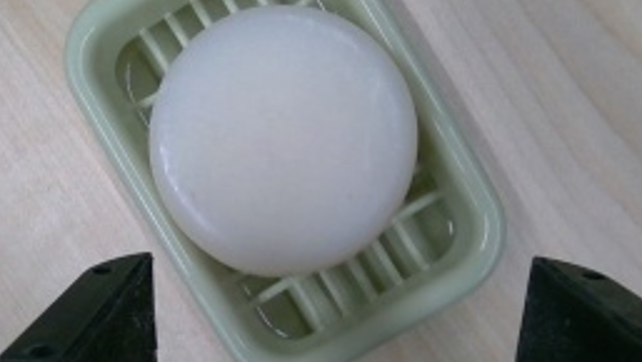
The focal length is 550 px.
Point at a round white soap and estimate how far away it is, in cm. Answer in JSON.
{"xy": [283, 136], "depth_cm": 12.7}
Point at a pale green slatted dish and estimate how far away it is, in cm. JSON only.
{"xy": [463, 268], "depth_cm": 14.7}
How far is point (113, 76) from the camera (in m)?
0.157
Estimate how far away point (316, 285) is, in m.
0.166
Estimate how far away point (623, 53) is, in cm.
17.1
